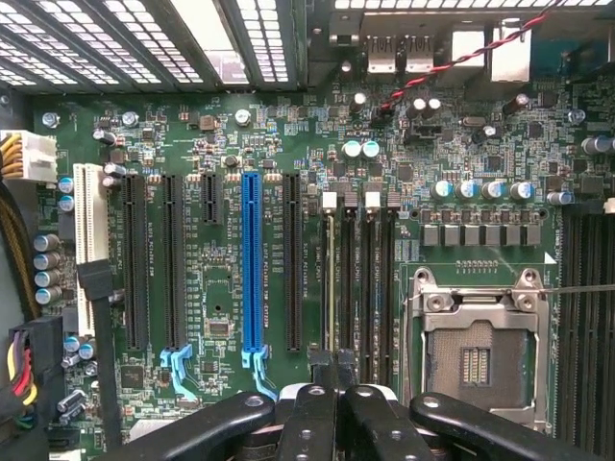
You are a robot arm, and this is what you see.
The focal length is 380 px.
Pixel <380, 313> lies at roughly 19.6 centimeters from the camera.
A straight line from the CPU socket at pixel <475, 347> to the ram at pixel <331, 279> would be 8.3 centimeters long.
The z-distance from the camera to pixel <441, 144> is 19.4 centimeters.
